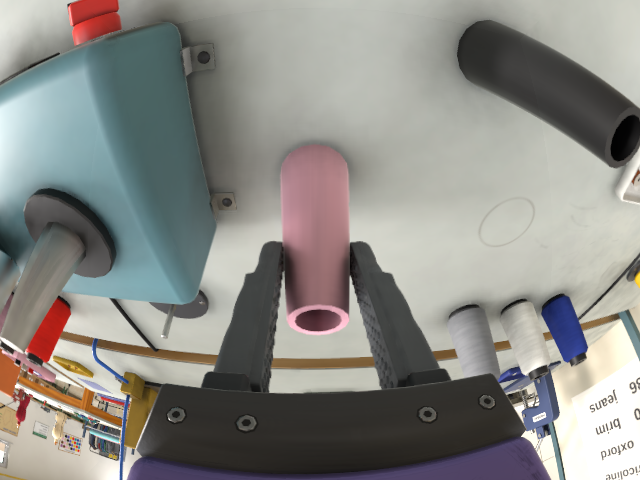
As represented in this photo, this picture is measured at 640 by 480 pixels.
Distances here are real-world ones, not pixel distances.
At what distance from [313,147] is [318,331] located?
4.88 inches

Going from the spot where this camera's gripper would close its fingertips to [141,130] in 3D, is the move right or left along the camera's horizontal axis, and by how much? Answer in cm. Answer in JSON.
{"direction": "left", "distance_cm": 8.1}

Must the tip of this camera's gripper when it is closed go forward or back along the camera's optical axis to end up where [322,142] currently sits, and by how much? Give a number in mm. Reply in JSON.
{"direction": "forward", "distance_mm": 37}

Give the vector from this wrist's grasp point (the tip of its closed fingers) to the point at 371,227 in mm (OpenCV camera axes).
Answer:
(49, -20, 99)

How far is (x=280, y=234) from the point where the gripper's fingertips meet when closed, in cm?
10.9

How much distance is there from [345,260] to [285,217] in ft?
0.151

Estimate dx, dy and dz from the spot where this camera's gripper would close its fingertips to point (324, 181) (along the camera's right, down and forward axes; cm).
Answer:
(0.5, -4.4, 0.9)

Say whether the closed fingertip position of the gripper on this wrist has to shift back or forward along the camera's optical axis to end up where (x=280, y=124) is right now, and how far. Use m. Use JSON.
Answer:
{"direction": "forward", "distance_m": 0.026}

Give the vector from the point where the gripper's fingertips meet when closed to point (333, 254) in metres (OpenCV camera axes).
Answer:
(0.009, -0.001, -0.025)

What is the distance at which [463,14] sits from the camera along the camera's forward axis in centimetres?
13.4

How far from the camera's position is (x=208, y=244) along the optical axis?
8.78 inches

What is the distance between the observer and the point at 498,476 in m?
0.034

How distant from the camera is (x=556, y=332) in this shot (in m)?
0.360

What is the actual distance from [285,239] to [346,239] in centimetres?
3.3

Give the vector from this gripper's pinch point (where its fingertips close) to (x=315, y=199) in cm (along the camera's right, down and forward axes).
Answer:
(0.0, -3.1, -0.3)

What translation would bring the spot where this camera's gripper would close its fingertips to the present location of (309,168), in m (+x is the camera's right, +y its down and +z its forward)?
(-0.005, -0.054, 0.016)

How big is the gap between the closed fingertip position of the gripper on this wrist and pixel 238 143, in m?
0.104

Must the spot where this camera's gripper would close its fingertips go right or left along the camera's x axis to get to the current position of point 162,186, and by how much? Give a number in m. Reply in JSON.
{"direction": "left", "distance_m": 0.083}

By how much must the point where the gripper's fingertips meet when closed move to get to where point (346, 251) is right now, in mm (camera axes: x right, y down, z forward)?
(16, -2, -14)

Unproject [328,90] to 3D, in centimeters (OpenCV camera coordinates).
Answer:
(0.6, -9.8, 17.7)
